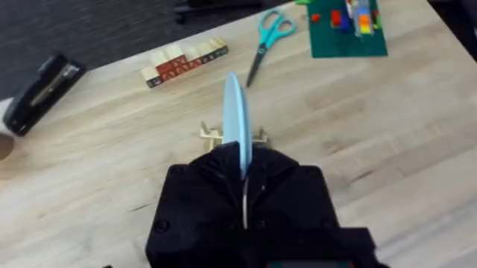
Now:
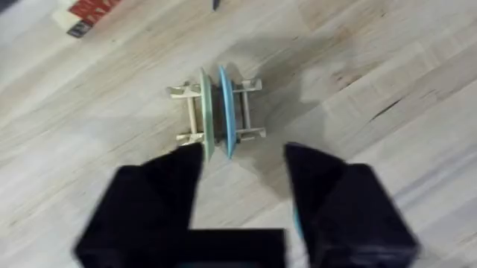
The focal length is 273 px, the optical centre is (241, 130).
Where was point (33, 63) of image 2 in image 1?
[112, 97]
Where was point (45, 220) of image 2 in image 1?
[70, 216]
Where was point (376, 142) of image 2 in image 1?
[354, 201]
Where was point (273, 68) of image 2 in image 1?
[280, 131]
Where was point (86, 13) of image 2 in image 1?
[163, 73]
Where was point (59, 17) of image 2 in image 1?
[145, 71]
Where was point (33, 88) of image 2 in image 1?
[105, 113]
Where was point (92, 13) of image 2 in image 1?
[166, 74]
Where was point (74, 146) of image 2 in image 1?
[118, 159]
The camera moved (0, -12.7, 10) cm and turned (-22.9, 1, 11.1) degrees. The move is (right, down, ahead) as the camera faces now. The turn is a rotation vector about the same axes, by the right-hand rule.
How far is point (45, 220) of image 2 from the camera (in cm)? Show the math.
Match in image 1: (70, 216)
Lens distortion: small
Without the rotation = (70, 216) rotated by (22.9, -1, -11.1) degrees = (83, 135)
Disparity in y = 135 - 220 = -85 px
Pixels from centre = 135 - 130 = 5 px
Depth = (focal length * move down - pixels from centre * move ahead) / disparity = (273 * (-12.7) - 5 * 10) / (-85) = (-3467.1 - 50) / (-85) = -3517.1 / (-85) = 41.4 cm
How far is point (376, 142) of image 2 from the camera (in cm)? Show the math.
Match in image 1: (354, 201)
Lens distortion: small
Without the rotation = (354, 201) rotated by (22.9, -1, -11.1) degrees = (349, 68)
Disparity in y = 68 - 142 = -74 px
Pixels from centre = 68 - 130 = -62 px
Depth = (focal length * move down - pixels from centre * move ahead) / disparity = (273 * (-12.7) - (-62) * 10) / (-74) = (-3467.1 - (-620)) / (-74) = -2847.1 / (-74) = 38.5 cm
